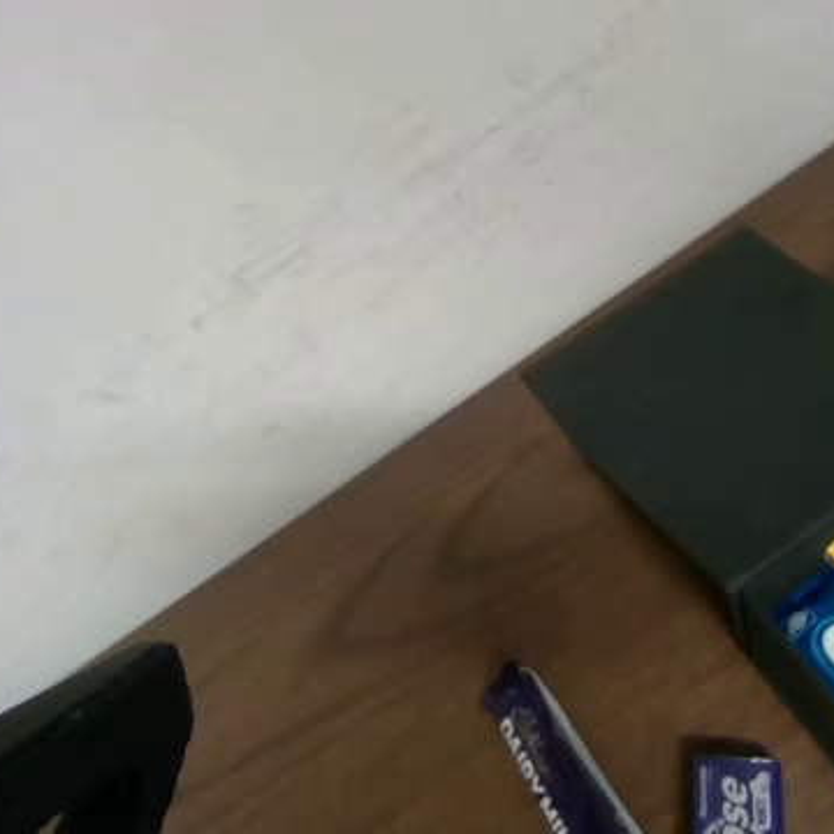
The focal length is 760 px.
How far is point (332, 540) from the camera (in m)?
0.50
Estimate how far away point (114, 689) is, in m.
0.08
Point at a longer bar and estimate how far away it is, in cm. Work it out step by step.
Pixel: (545, 765)
Edge pixels: (526, 779), (582, 742)
Span in the image = √((582 − 526)² + (779 − 742)²) = 67 px
True span ≈ 3.2 cm
Depth = focal length × true span / span in the image = 760 × 3.2 / 67 = 36.3 cm
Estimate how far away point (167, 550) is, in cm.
51.5
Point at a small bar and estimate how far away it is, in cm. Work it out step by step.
Pixel: (730, 795)
Edge pixels: (693, 792), (781, 792)
Span in the image = 781 − 693 = 88 px
True span ≈ 3.8 cm
Depth = focal length × true span / span in the image = 760 × 3.8 / 88 = 32.8 cm
